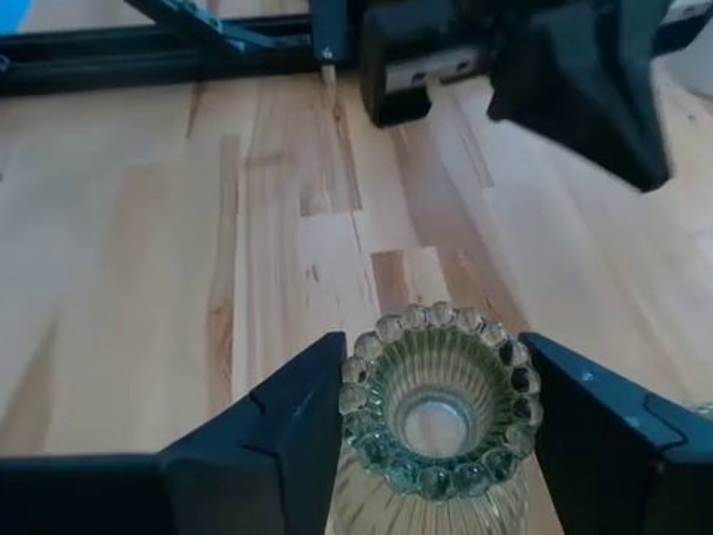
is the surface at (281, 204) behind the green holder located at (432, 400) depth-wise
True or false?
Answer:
true
